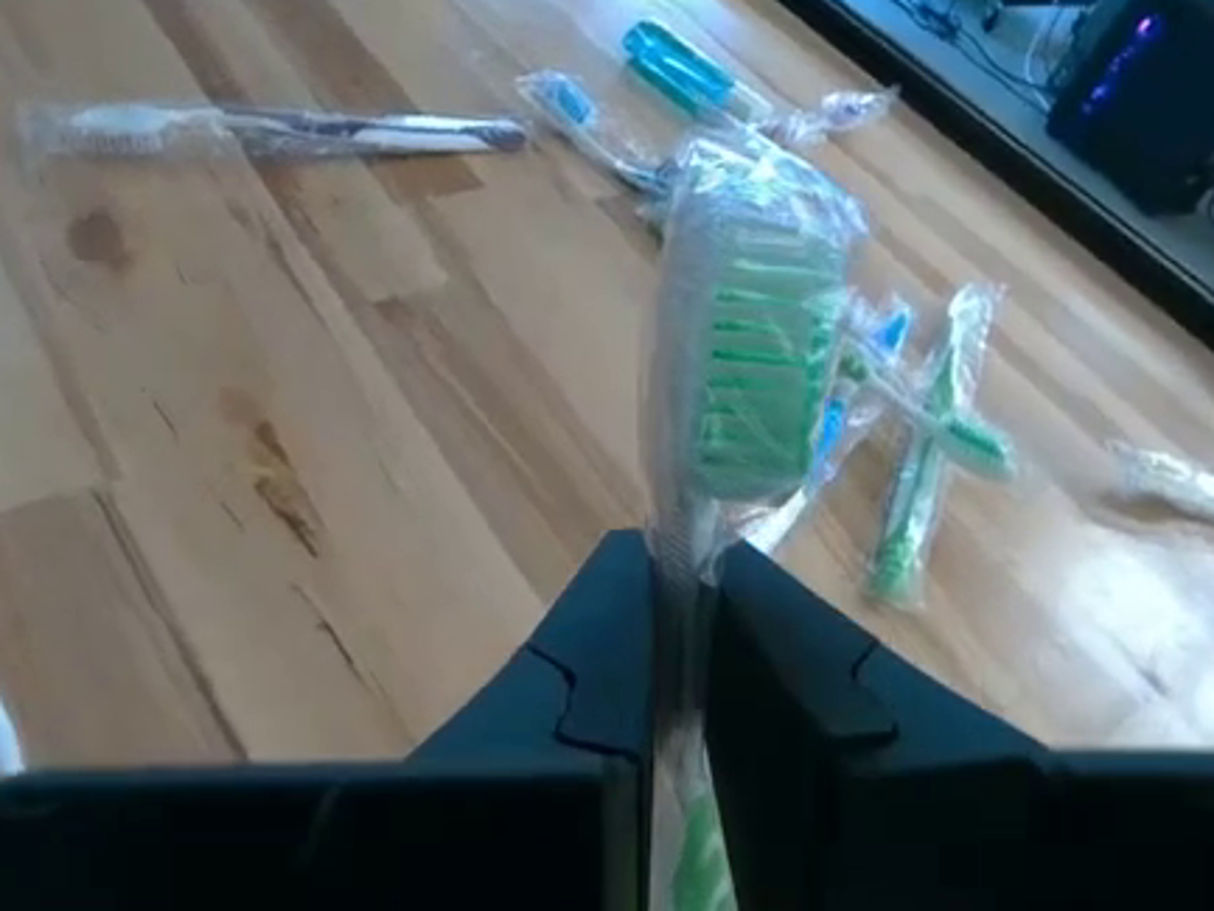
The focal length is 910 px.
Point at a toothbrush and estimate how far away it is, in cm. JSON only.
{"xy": [93, 130], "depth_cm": 33.8}
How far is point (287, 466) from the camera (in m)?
0.27
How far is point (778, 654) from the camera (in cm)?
7.2
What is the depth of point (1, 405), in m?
0.26
